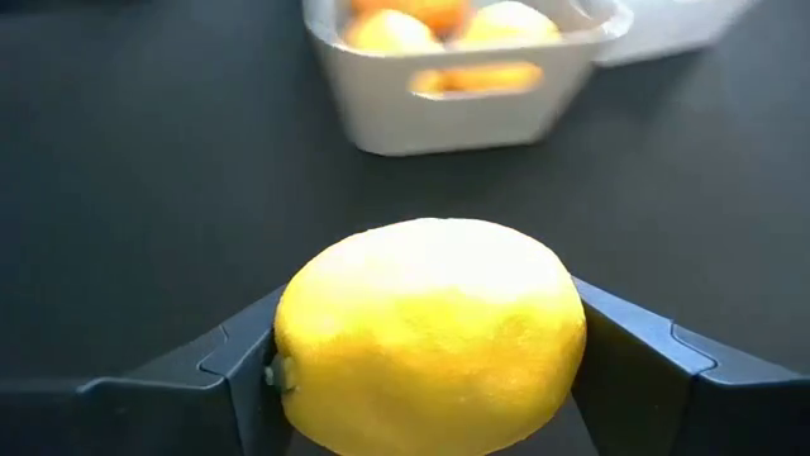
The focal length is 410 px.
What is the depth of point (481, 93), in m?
0.211
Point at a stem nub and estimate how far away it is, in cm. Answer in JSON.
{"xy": [271, 373], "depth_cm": 7.1}
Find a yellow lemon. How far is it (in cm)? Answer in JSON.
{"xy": [430, 336], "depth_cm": 6.4}
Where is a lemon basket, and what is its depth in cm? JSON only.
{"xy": [468, 88], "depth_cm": 21.1}
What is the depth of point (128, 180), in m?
0.241
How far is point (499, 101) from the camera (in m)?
0.215
